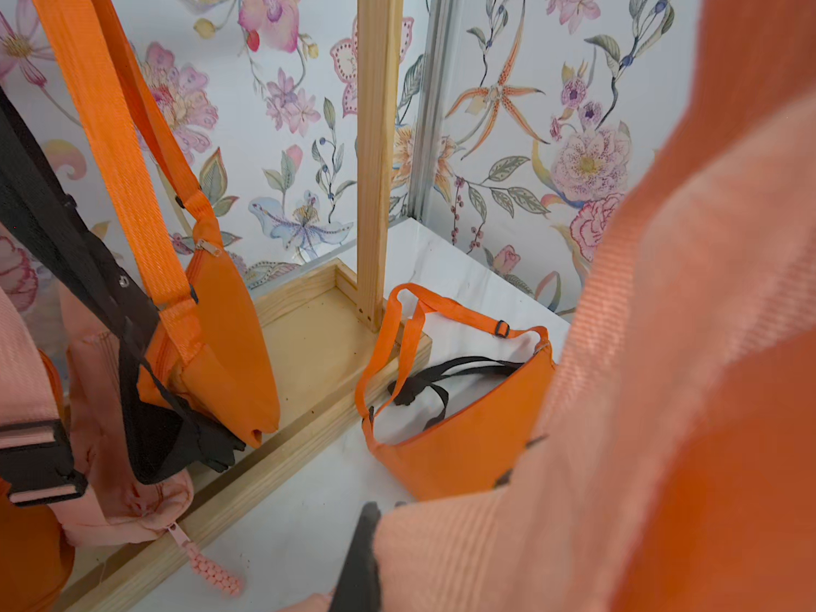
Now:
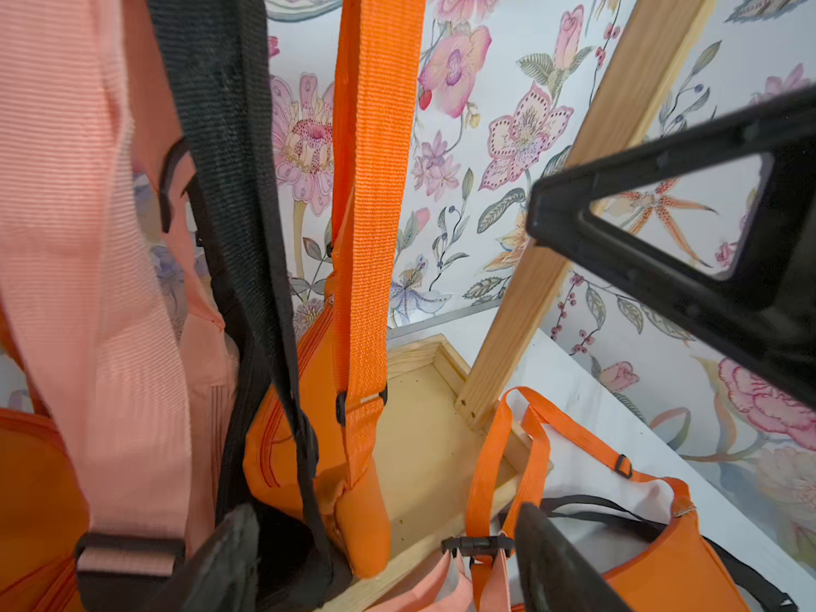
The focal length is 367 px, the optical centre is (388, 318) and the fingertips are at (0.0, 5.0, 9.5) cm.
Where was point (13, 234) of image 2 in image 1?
out of view
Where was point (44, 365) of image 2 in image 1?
out of view
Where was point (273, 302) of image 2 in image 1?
[55, 246]
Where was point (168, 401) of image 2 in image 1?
[4, 325]
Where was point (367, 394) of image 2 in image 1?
[173, 294]
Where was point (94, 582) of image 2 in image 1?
[3, 457]
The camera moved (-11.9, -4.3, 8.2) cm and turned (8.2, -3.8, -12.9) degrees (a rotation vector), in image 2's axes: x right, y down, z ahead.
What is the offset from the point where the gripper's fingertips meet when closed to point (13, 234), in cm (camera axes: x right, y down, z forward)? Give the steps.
In image 1: out of view, so can't triangulate
Depth ~ 9.8 cm
Right of the camera ~ -10.1 cm
Down from the camera ~ -2.1 cm
From the fingertips = (right, down, depth) - fingertips = (-10.1, -2.1, 9.8) - (0.0, 5.0, 9.5) = (-10.1, -7.1, 0.3) cm
Between the fingers? no
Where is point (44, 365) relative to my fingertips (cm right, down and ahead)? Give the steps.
In image 1: out of view, so can't triangulate
Depth ~ 12.1 cm
Right of the camera = (x - centre x) * depth / focal length = (44 - 388) * 12.1 / 367 = -11.3 cm
Down from the camera = (y - centre y) * depth / focal length = (365 - 318) * 12.1 / 367 = 1.5 cm
From the fingertips = (right, down, depth) - fingertips = (-11.3, 1.5, 12.1) - (0.0, 5.0, 9.5) = (-11.3, -3.5, 2.6) cm
Between the fingers? no
